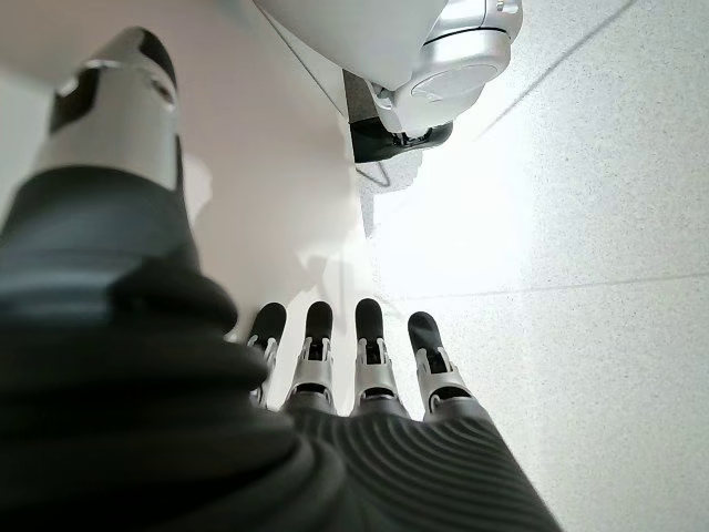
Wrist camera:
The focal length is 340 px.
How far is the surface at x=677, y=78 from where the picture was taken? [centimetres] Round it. ~50 cm.
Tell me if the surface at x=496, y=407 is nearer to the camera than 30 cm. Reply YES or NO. NO.
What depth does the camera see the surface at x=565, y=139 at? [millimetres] ~535 mm.
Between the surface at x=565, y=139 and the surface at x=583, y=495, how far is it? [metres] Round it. ~0.56 m.
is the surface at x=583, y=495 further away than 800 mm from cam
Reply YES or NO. NO.
